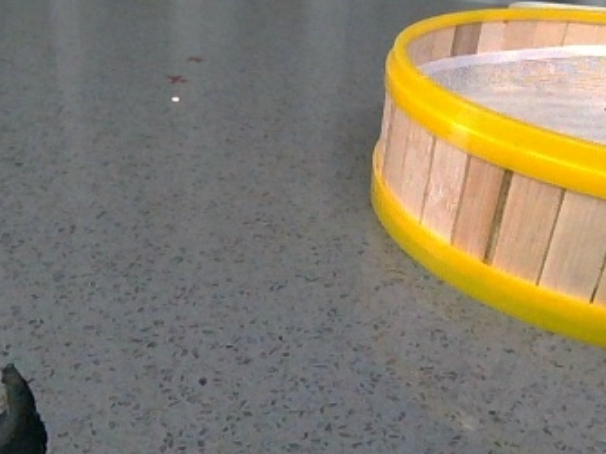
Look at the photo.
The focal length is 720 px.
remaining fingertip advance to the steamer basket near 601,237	12.4 cm
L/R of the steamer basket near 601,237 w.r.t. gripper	Right
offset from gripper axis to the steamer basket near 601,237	Right by 9.4 cm; down by 3.4 cm
